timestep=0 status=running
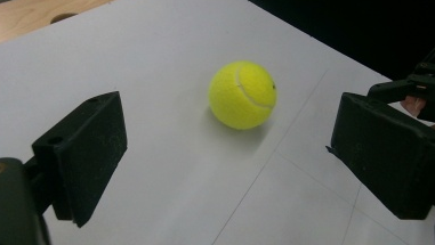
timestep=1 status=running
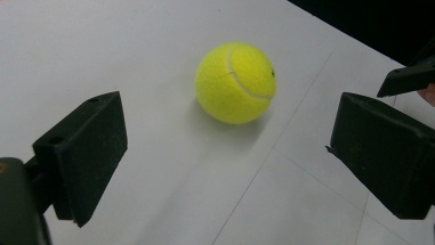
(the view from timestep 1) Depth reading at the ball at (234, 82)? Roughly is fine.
0.18m.
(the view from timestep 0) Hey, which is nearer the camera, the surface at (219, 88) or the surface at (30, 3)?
The surface at (219, 88).
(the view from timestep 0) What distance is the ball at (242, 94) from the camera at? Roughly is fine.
0.22m.
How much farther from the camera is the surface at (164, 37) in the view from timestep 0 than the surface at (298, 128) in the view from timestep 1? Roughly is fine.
0.09m.
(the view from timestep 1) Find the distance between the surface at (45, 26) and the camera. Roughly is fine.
0.24m.
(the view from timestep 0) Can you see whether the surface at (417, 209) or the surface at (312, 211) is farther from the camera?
The surface at (312, 211).
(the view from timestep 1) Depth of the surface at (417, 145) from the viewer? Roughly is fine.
0.07m.
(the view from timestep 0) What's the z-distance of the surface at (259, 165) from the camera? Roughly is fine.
0.25m.
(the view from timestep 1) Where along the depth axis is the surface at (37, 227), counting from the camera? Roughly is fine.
0.05m.
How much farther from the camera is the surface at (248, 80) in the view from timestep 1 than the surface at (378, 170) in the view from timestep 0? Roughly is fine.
0.10m.
